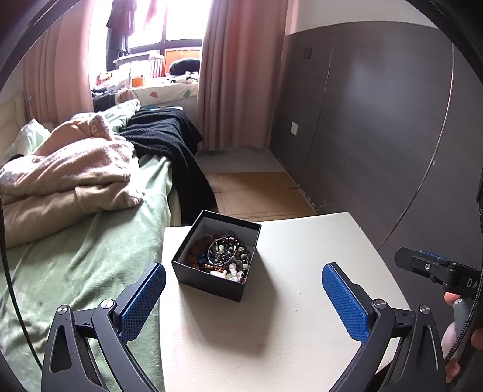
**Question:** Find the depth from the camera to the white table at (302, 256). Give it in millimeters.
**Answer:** 324 mm

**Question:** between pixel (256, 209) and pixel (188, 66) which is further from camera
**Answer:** pixel (188, 66)

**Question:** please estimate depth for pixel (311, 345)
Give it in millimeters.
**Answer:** 188 mm

